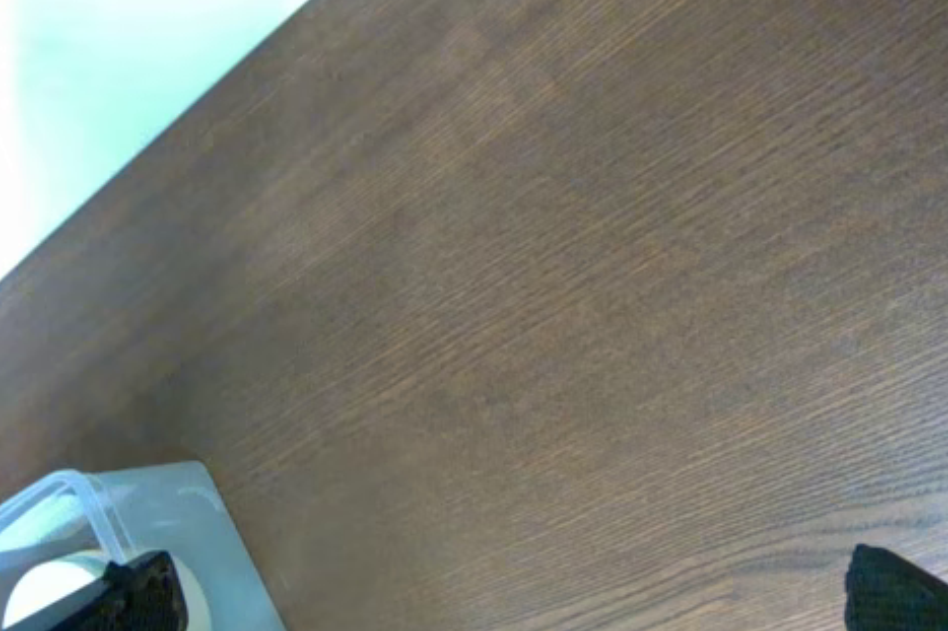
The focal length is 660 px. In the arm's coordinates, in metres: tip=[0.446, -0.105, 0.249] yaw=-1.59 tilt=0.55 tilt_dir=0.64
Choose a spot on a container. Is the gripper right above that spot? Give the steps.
Container: pixel (120, 514)
Spot straight below the gripper: (677, 415)
Error right in the picture ≈ -0.291 m
Error up in the picture ≈ -0.062 m
Picture right, in the arm's axes = (cos(yaw), sin(yaw)) = (cos(-1.59), sin(-1.59)) = (-0.019, -1.000)
Picture up, in the arm's axes = (-sin(yaw), cos(yaw)) = (1.000, -0.019)
Move = error right × picture right + error up × picture up = -0.291 × (-0.019, -1.000) + (-0.062) × (1.000, -0.019) = (-0.056, 0.292) m
New position = tip + move = (0.446, -0.105) + (-0.056, 0.292) = (0.390, 0.187) m
Distance to move = √((-0.056)² + 0.292²) = 0.297 m
Lined up (within 0.02 m)? 0.297 ≥ 0.02, so no
